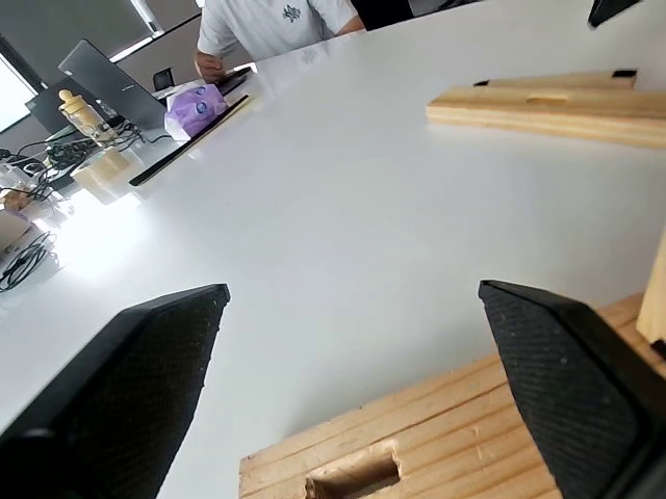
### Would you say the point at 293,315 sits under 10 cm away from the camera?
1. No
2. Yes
1

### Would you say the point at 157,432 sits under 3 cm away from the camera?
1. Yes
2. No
2

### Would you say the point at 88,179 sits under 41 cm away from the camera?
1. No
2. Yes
1

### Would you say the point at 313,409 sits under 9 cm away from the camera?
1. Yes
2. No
2

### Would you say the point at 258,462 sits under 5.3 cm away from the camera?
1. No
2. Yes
1

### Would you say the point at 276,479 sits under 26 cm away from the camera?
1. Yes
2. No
1

